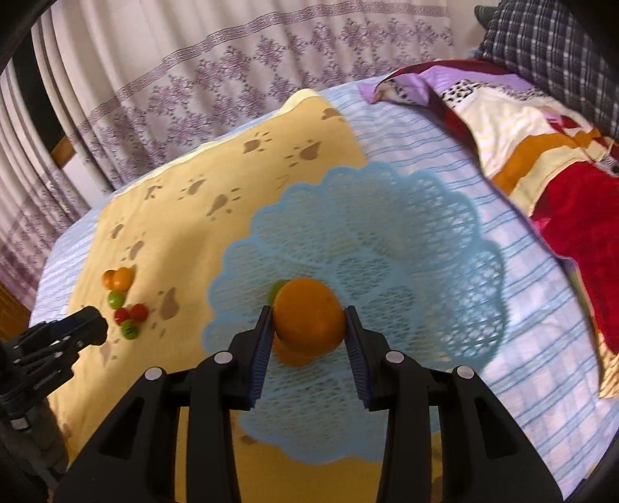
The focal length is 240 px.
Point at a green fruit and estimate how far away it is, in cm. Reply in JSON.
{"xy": [115, 297], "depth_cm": 26.6}
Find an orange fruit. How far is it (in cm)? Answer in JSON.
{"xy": [308, 315], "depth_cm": 10.7}
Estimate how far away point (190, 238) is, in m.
0.31
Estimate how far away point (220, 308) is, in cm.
18.5
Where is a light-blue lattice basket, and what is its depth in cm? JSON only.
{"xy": [398, 247], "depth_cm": 18.5}
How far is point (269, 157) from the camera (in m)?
0.37
